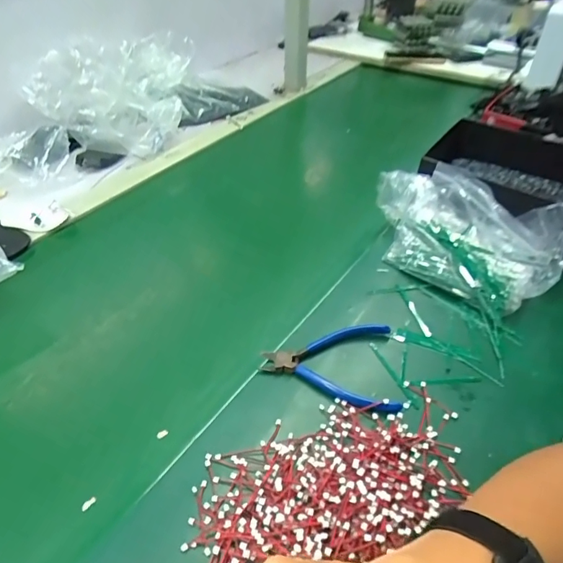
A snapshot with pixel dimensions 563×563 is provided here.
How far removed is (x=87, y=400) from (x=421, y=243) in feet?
1.45

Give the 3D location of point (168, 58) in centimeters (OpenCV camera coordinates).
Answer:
(-23.8, -47.1, 96.6)

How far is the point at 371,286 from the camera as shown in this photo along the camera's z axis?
0.57m

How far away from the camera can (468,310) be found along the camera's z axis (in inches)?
21.45

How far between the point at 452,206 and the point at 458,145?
22.0 centimetres

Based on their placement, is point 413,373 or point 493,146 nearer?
point 413,373

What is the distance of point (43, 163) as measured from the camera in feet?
2.53

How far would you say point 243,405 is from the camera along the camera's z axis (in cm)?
44.3

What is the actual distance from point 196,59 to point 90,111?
750mm

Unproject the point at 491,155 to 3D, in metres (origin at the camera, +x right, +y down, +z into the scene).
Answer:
(0.349, -0.210, 0.760)

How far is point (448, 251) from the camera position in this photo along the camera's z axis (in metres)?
0.57

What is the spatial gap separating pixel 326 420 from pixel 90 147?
68.7 centimetres

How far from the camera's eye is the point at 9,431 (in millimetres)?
464

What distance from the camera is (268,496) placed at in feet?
1.22

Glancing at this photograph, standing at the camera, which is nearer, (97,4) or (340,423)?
(340,423)

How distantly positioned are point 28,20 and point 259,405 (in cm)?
144.9

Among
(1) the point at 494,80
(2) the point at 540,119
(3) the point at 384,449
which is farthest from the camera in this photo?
(1) the point at 494,80

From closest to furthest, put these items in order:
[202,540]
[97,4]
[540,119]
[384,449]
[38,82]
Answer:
[202,540] < [384,449] < [540,119] < [38,82] < [97,4]

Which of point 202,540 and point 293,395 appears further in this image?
point 293,395

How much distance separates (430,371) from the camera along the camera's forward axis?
480 mm

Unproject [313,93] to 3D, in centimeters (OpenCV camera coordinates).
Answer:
(8.0, -46.7, 113.9)

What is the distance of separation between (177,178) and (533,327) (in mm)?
667

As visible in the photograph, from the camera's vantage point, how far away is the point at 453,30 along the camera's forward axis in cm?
126.5
